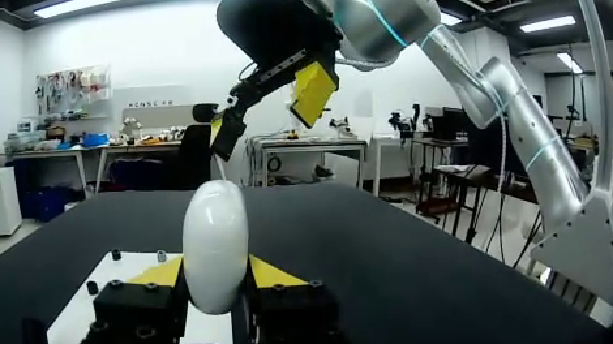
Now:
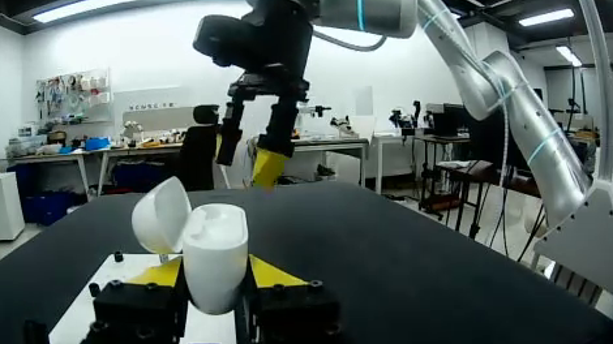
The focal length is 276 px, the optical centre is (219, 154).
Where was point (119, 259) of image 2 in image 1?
[117, 258]
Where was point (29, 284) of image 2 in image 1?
[27, 281]
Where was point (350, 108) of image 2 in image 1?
[349, 110]
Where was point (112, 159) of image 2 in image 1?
[111, 156]
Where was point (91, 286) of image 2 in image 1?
[89, 284]
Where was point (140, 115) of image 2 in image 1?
[139, 112]
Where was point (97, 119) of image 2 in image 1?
[96, 115]
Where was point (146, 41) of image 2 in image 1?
[147, 38]
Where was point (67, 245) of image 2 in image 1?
[65, 242]
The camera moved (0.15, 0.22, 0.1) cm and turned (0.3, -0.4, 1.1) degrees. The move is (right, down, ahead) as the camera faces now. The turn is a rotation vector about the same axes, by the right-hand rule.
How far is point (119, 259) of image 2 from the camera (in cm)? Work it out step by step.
In image 1: (117, 258)
Lens distortion: too large to triangulate
Depth ≈ 31.2 cm
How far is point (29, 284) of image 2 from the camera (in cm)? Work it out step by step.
In image 1: (27, 281)
Lens distortion: too large to triangulate
Depth ≈ 24.7 cm
